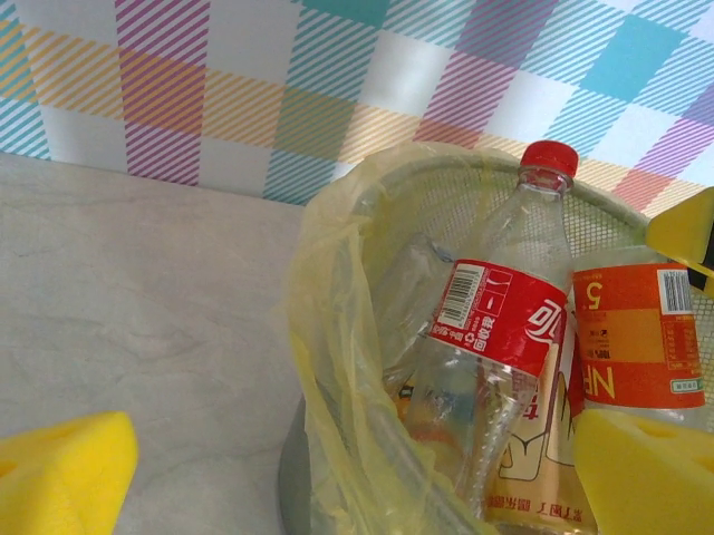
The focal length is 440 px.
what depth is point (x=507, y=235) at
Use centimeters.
Roughly 23.7 centimeters.
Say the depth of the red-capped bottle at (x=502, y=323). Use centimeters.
Looks like 21.8 centimeters.
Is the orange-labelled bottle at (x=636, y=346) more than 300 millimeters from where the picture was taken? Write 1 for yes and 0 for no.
0
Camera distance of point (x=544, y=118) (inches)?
Roughly 22.5 inches from the viewpoint.
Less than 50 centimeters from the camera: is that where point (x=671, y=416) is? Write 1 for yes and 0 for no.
1
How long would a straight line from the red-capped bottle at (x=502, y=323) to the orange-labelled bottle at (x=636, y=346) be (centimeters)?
Close to 6.4 centimeters.
